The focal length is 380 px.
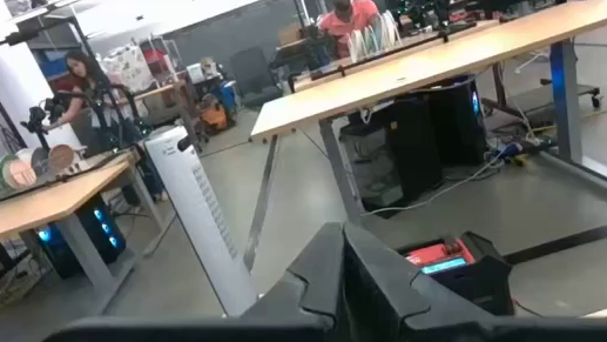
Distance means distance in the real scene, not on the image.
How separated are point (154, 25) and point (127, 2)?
34.7 cm

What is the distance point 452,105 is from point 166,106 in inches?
126.76

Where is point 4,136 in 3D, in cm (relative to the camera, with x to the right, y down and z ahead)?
(-243.1, -27.7, 308.0)

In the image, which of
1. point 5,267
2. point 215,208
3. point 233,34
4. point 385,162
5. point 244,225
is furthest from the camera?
point 233,34

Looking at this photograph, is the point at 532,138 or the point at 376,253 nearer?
the point at 376,253

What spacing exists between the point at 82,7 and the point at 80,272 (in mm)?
2955

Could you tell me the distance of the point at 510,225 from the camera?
67.81 inches

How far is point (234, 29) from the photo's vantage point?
175.03 inches

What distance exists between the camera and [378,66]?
2072mm

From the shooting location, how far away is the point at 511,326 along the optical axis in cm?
3.5

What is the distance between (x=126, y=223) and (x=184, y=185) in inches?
85.39

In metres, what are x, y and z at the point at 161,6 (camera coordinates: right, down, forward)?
(-1.572, -1.820, 4.203)

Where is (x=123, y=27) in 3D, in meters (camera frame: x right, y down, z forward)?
(-1.986, -1.585, 4.201)

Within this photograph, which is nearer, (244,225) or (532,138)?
(532,138)

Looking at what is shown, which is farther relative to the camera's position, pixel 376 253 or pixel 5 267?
pixel 5 267

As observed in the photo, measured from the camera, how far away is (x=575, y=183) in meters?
1.847

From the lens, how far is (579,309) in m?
1.226

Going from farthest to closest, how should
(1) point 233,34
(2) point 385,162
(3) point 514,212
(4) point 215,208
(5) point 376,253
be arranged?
1. (1) point 233,34
2. (2) point 385,162
3. (3) point 514,212
4. (4) point 215,208
5. (5) point 376,253

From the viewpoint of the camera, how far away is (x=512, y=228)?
170.0cm

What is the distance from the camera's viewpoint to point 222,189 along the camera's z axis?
3.486 meters

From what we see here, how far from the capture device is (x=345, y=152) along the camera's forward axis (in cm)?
220.6

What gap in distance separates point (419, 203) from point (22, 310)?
2.637 metres

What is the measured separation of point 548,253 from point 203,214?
4.481 ft
